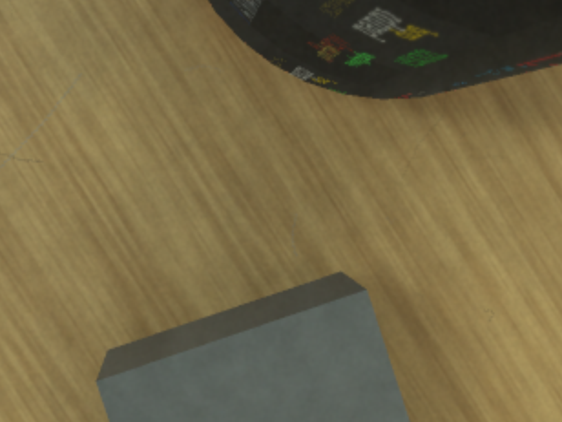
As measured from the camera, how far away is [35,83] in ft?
0.54

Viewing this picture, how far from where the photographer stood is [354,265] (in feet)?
0.57

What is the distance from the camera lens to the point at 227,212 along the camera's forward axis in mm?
170

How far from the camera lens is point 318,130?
0.561ft

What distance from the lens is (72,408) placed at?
0.556 ft

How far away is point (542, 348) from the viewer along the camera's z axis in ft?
0.58

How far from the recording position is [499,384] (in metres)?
0.18

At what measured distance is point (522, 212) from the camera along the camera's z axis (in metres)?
0.17
